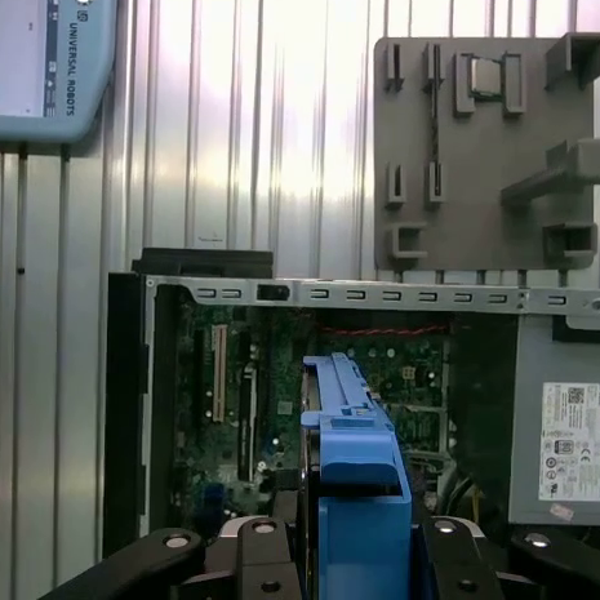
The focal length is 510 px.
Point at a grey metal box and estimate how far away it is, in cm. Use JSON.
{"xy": [573, 355], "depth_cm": 33.1}
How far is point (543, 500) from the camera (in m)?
0.33
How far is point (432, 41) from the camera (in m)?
0.47
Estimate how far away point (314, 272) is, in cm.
48.7
